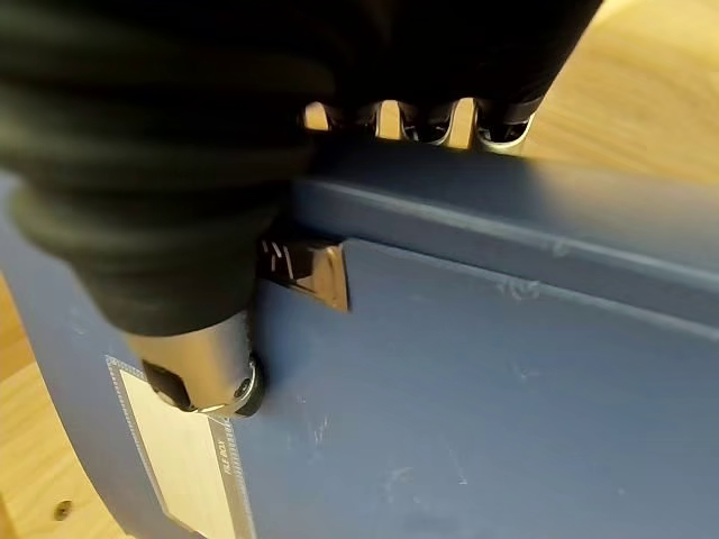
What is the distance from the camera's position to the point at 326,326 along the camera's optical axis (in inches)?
3.51

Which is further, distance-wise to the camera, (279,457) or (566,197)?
(279,457)

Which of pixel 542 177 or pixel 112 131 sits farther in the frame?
pixel 542 177

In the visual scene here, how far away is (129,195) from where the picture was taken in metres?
0.061

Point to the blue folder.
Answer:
(506, 381)

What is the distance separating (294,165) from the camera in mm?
73

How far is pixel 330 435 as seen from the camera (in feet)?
0.346

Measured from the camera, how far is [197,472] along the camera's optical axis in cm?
14.7

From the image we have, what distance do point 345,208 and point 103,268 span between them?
49mm

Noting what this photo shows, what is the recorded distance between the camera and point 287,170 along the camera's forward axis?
72 millimetres

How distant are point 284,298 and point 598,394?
7.1cm

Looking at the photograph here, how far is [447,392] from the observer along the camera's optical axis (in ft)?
0.278

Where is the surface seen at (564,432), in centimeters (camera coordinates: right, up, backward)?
(4.9, -3.2, -7.8)

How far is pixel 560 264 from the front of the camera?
0.066 meters

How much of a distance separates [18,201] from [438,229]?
0.080 metres

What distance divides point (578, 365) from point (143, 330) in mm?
92

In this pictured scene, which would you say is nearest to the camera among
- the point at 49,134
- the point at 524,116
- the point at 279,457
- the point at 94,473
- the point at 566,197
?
the point at 49,134

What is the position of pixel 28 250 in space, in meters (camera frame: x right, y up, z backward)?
(-0.114, 0.013, -0.129)
